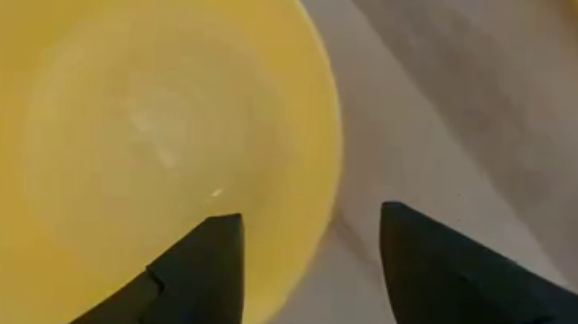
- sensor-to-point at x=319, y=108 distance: 12.9 cm.
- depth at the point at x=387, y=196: 16.1 cm.
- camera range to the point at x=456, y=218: 16.0 cm.
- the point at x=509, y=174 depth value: 15.8 cm.
